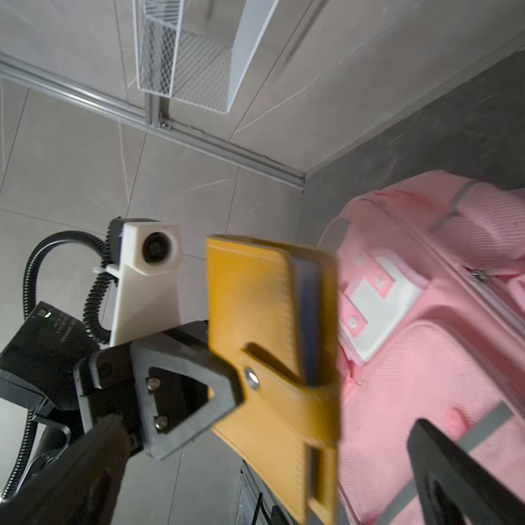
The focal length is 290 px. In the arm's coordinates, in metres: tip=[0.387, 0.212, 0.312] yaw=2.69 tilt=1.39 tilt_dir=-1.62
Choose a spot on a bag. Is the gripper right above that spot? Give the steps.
Bag: pixel (501, 364)
Where the gripper would land: (315, 435)
Error right in the image ≈ -0.021 m, after correcting for the viewing angle (in raw pixels, the point is right of the landing spot)
Error up in the image ≈ 0.060 m
Image right, in the arm's axes = (cos(yaw), sin(yaw)) = (cos(2.69), sin(2.69)) = (-0.900, 0.436)
Image up, in the arm's axes = (-sin(yaw), cos(yaw)) = (-0.436, -0.900)
Move = error right × image right + error up × image up = -0.021 × (-0.900, 0.436) + 0.060 × (-0.436, -0.900) = (-0.007, -0.063) m
Goal = tip + move = (0.387, 0.212) + (-0.007, -0.063) = (0.380, 0.149) m
Distance to move = √((-0.007)² + (-0.063)²) = 0.063 m
Lined up (within 0.02 m)? 0.063 ≥ 0.02, so no
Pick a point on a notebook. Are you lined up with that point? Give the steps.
Notebook: pixel (265, 327)
Where the gripper would land: (315, 435)
Error right in the image ≈ 0.002 m
Error up in the image ≈ 0.033 m
Image right, in the arm's axes = (cos(yaw), sin(yaw)) = (cos(2.69), sin(2.69)) = (-0.900, 0.436)
Image up, in the arm's axes = (-sin(yaw), cos(yaw)) = (-0.436, -0.900)
Move = error right × image right + error up × image up = 0.002 × (-0.900, 0.436) + 0.033 × (-0.436, -0.900) = (-0.016, -0.029) m
Goal = tip + move = (0.387, 0.212) + (-0.016, -0.029) = (0.371, 0.183) m
Distance to move = √((-0.016)² + (-0.029)²) = 0.033 m
Lined up (within 0.02 m)? 0.033 ≥ 0.02, so no
